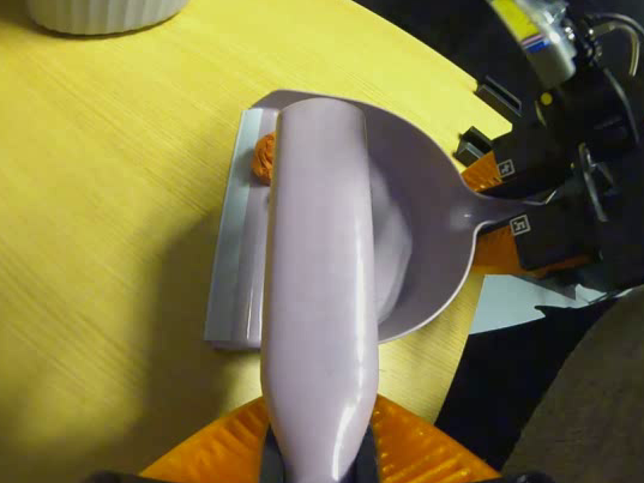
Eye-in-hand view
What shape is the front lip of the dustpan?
A straight edge

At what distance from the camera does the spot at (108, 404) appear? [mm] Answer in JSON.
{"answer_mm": 163}

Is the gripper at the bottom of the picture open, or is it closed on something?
It appears to be closed around the smooth lilac handle.

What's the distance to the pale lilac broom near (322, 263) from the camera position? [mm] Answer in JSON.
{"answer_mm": 120}

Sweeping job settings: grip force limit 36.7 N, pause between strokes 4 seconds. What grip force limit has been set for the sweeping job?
The grip force limit is 36.7 N.

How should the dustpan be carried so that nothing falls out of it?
Keep it level, or tip its open edge slightly upward, and move it slowly.

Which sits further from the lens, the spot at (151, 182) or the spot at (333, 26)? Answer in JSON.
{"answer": "spot at (333, 26)"}

